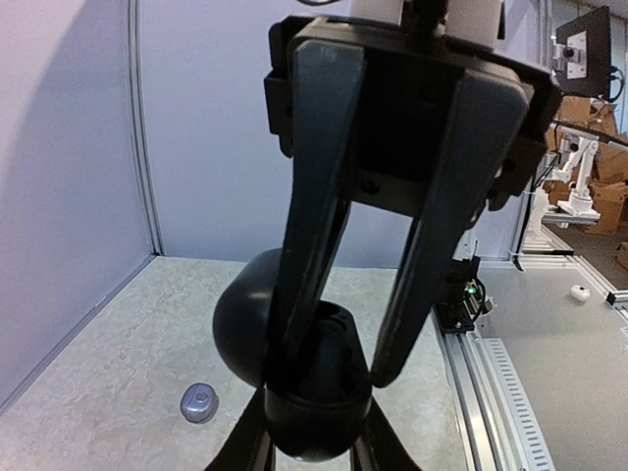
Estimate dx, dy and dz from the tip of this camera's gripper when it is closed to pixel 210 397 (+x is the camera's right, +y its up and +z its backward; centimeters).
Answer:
(-14.4, -18.5, -32.9)

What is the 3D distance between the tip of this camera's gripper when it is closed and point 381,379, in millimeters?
38

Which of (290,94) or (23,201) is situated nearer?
(290,94)

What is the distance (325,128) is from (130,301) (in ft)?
2.44

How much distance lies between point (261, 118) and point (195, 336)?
511 mm

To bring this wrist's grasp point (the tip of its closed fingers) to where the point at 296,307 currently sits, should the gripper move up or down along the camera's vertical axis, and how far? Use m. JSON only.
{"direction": "up", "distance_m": 0.036}

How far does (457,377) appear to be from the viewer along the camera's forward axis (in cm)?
47.1

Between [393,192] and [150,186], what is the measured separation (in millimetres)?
895

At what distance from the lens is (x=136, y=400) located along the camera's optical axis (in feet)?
1.39

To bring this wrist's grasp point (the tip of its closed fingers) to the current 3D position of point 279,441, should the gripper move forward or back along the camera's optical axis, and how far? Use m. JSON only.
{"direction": "back", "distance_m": 0.030}

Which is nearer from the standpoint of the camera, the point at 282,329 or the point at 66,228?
the point at 282,329

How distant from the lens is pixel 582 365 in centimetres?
44.0

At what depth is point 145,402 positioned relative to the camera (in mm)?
421

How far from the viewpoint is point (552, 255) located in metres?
0.83

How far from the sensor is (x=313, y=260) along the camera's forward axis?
7.0cm

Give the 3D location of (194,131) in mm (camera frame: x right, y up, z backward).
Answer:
(-300, 254, -797)

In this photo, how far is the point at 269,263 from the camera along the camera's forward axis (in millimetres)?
80

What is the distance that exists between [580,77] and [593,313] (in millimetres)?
561

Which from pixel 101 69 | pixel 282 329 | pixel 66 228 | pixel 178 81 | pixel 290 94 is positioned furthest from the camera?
pixel 178 81

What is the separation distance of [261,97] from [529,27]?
68.8 centimetres

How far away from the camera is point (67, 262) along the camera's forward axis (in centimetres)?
57.8

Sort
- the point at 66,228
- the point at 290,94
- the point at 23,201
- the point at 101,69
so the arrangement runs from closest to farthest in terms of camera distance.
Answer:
the point at 290,94 < the point at 23,201 < the point at 66,228 < the point at 101,69

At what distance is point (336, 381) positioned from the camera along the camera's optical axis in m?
0.07

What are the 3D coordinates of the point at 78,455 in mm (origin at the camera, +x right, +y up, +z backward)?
(-323, -311, -310)

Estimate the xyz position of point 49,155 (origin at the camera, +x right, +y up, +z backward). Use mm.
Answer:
(-519, 150, -510)

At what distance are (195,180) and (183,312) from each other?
36.8 centimetres

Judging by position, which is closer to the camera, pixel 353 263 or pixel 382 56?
pixel 382 56
